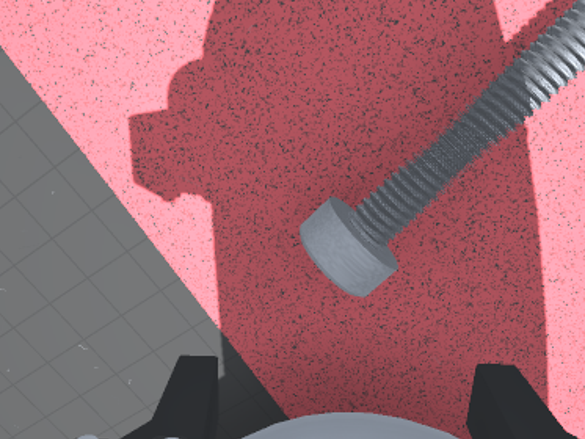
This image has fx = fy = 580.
Question: Let me know the depth of the bolt near x=497, y=110. (in cm)
Answer: 20.2

Question: Camera distance of the surface at x=35, y=344? (in cm)
Answer: 27.1

Question: Tell me the distance from the viewpoint to the surface at x=425, y=72. (in cm)
Answer: 22.2

Question: Estimate the camera's range to the surface at x=543, y=145. (in cm)
Answer: 23.3

Question: Work out how far the surface at x=348, y=262 is from the camera's viewpoint. (in cm)
Answer: 21.0

Question: what is distance of the surface at x=10, y=123 to the camera
(in cm)
Answer: 23.1

